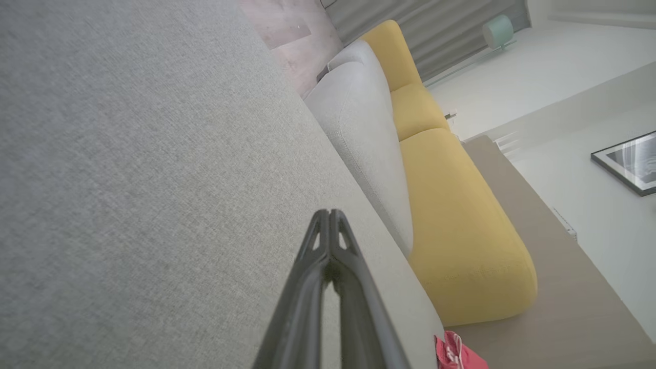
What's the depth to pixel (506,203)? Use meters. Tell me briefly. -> 1.269 m, roughly.
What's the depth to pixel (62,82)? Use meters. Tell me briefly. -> 0.121 m, roughly.
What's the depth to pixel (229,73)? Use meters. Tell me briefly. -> 0.243 m, roughly.
